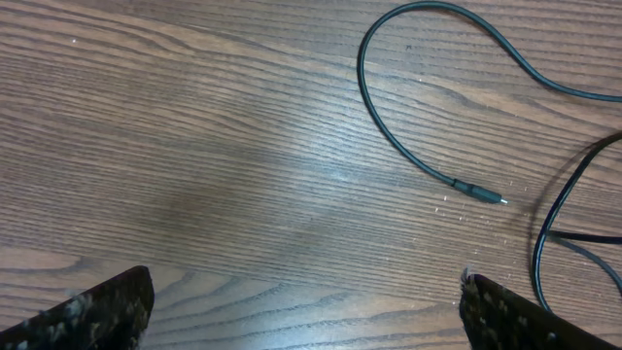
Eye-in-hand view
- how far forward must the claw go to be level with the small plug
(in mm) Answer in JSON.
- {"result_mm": 129}
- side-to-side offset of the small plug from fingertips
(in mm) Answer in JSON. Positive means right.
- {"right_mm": 116}
